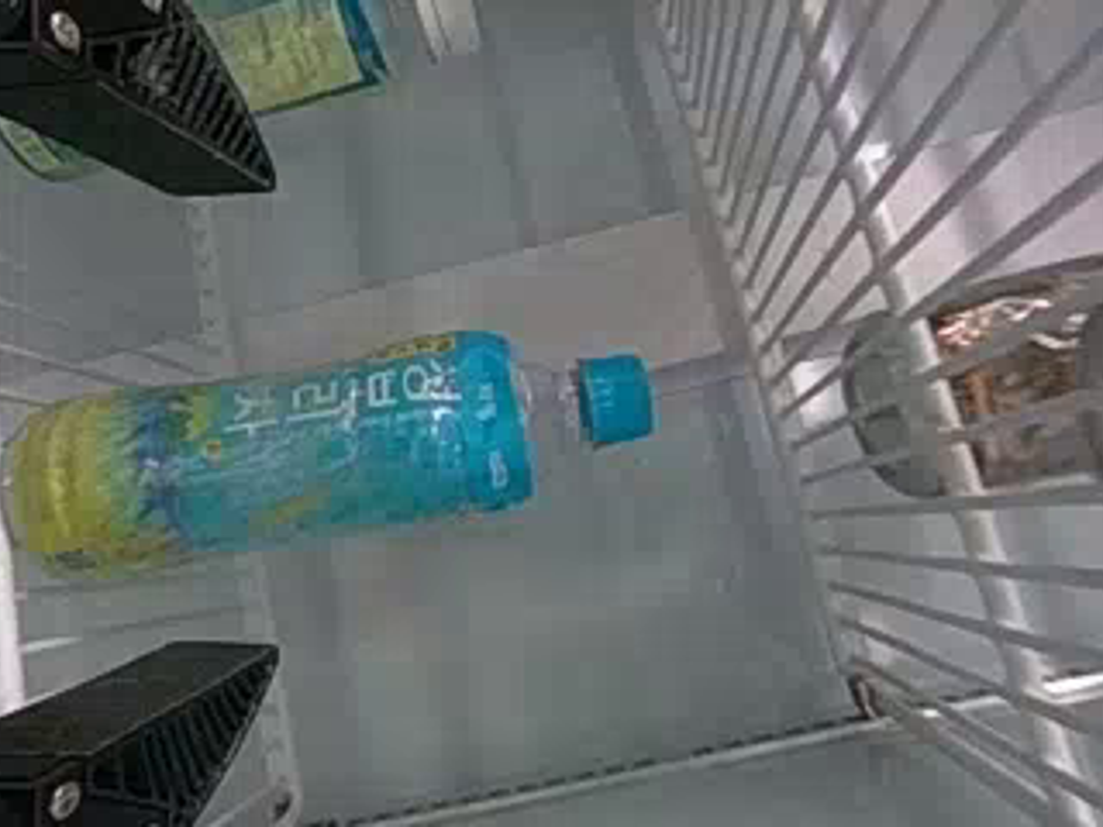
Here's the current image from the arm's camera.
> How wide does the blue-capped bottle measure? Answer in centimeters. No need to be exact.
Roughly 5 centimeters.
